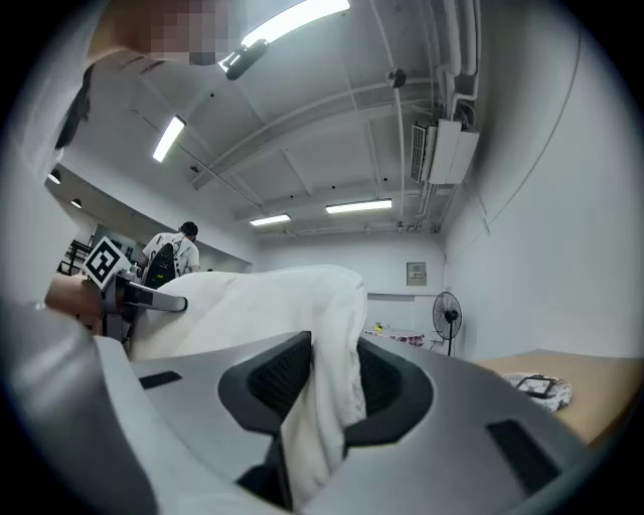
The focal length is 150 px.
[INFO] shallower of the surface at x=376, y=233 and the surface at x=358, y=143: surface at x=358, y=143
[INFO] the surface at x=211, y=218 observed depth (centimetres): 366
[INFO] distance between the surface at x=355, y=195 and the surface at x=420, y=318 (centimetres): 292
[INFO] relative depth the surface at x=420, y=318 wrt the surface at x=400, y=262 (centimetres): -50
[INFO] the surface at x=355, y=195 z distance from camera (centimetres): 286
